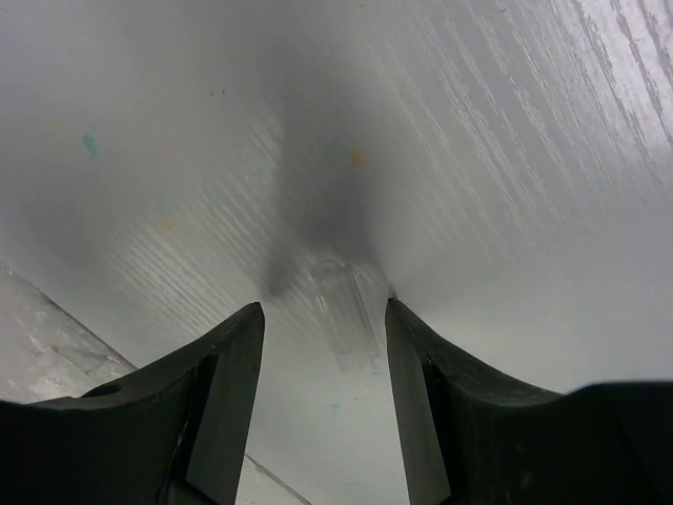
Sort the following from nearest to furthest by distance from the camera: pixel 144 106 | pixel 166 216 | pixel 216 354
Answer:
pixel 216 354, pixel 144 106, pixel 166 216

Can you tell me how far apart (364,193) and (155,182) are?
6.9 centimetres

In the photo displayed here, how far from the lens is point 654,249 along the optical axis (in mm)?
125

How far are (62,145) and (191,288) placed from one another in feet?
0.211

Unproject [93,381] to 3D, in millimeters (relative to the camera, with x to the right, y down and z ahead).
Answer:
(-120, 61, 201)

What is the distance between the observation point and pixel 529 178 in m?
0.118

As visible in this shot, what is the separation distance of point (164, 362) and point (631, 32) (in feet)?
0.431

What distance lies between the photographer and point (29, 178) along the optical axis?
0.142 m

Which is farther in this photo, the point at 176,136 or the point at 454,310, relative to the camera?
the point at 454,310

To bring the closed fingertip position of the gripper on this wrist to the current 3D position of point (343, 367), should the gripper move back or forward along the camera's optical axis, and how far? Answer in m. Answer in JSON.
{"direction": "forward", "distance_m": 0.023}

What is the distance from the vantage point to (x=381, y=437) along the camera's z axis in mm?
195

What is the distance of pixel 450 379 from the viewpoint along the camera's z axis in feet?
0.254

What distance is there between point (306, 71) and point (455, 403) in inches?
3.55

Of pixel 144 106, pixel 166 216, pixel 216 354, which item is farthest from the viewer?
pixel 166 216

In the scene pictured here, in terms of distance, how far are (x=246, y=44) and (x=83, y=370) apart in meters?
0.173

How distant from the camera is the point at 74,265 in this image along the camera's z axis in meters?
0.162

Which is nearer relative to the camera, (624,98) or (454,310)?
(624,98)

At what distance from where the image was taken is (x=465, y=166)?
0.119 metres

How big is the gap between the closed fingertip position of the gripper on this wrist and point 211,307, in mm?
47

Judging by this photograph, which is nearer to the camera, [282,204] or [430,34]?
[430,34]

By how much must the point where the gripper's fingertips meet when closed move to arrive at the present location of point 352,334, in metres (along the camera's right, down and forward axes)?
(0.011, 0.011, 0.012)

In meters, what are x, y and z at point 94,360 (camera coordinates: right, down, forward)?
(-0.114, 0.049, 0.192)

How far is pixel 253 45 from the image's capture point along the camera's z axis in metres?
0.109

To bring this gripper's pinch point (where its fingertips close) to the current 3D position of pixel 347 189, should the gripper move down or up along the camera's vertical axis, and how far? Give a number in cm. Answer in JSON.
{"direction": "up", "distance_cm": 3.9}

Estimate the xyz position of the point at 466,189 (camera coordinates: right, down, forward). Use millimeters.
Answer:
(38, -19, 123)

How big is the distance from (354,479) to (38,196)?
0.195 meters

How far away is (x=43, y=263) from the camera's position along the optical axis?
16.4 centimetres
